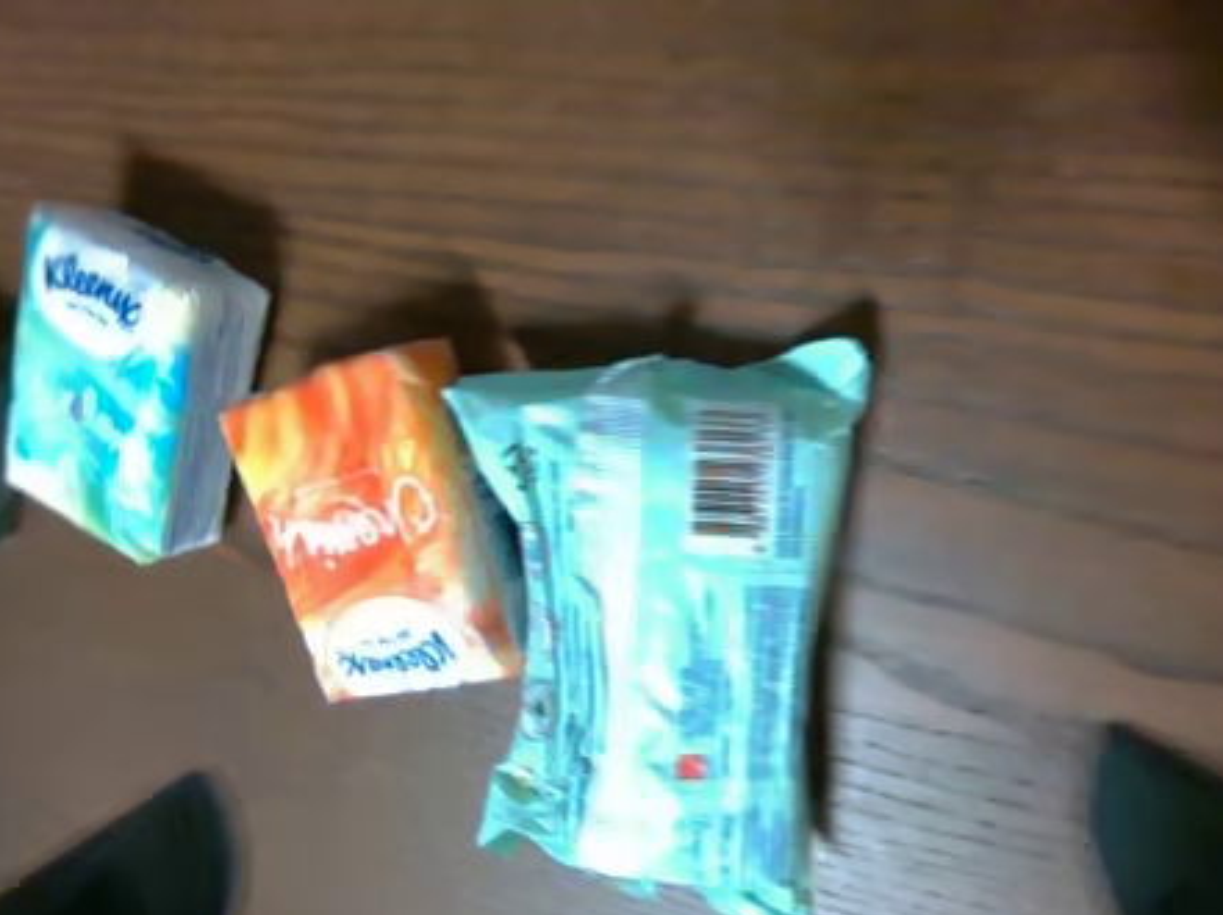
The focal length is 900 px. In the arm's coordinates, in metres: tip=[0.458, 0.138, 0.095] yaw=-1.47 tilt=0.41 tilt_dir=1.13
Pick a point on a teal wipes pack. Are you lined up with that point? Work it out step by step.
Teal wipes pack: pixel (661, 461)
Spot straight below the gripper: (787, 588)
Offset right in the image ≈ -0.023 m
Offset up in the image ≈ 0.024 m
Image right, in the arm's axes = (cos(yaw), sin(yaw)) = (cos(-1.47), sin(-1.47)) = (0.101, -0.995)
Image up, in the arm's axes = (-sin(yaw), cos(yaw)) = (0.995, 0.101)
Move = offset right × image right + offset up × image up = -0.023 × (0.101, -0.995) + 0.024 × (0.995, 0.101) = (0.022, 0.025) m
New position = tip + move = (0.458, 0.138) + (0.022, 0.025) = (0.480, 0.163) m
Distance to move = √(0.022² + 0.025²) = 0.033 m
Lined up (within 0.02 m)? 0.033 ≥ 0.02, so no
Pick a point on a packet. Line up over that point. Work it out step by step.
Packet: pixel (342, 442)
Spot straight below the gripper: (787, 588)
Offset right in the image ≈ -0.095 m
Offset up in the image ≈ 0.024 m
Image right, in the arm's axes = (cos(yaw), sin(yaw)) = (cos(-1.47), sin(-1.47)) = (0.101, -0.995)
Image up, in the arm's axes = (-sin(yaw), cos(yaw)) = (0.995, 0.101)
Move = offset right × image right + offset up × image up = -0.095 × (0.101, -0.995) + 0.024 × (0.995, 0.101) = (0.014, 0.097) m
New position = tip + move = (0.458, 0.138) + (0.014, 0.097) = (0.472, 0.235) m
Distance to move = √(0.014² + 0.097²) = 0.098 m
Lined up already (within 0.02 m)? 0.098 ≥ 0.02, so no
